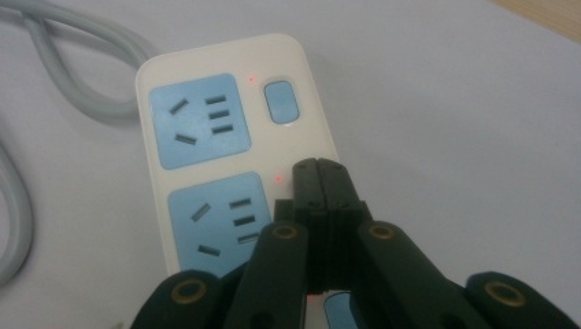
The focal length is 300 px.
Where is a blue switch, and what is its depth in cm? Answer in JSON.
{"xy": [282, 102], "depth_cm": 11.9}
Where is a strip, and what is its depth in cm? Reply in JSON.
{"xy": [226, 137], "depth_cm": 11.4}
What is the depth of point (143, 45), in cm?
15.3
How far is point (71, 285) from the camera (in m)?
0.125
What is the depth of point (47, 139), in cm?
13.8
